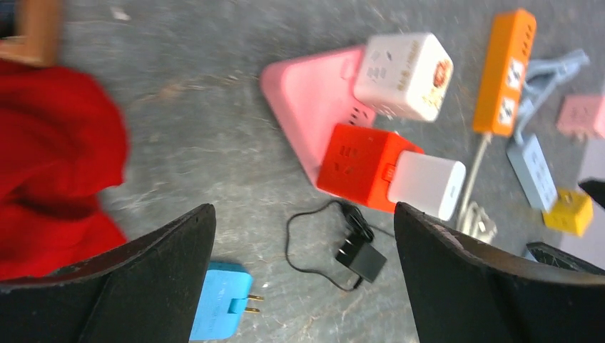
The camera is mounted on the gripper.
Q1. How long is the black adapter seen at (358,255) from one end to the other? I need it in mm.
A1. 52 mm

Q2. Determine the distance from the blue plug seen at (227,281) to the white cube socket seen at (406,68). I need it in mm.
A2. 229 mm

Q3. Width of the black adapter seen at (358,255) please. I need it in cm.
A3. 3.4 cm

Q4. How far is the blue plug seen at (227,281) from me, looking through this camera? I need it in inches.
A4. 10.6 in

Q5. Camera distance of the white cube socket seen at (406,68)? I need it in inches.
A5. 9.2 in

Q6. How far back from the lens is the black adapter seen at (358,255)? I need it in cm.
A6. 33.1 cm

